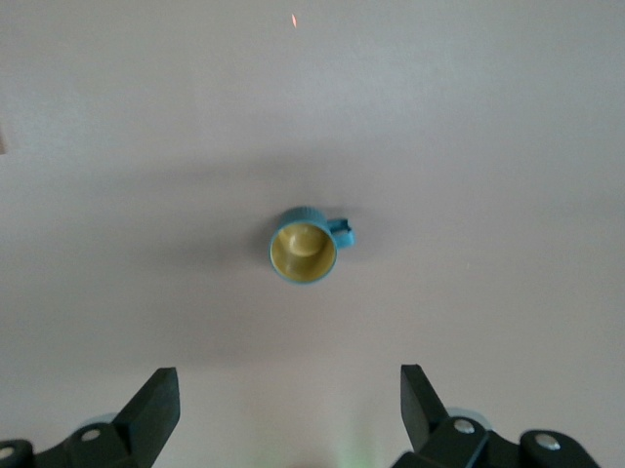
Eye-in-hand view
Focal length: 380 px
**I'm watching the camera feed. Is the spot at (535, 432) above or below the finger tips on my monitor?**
In the picture, the spot at (535, 432) is below the finger tips.

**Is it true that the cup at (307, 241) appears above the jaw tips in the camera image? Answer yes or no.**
Yes.

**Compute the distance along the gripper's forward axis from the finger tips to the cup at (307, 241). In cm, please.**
38.6 centimetres in the pointing direction.

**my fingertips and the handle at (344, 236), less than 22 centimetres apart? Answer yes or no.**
No

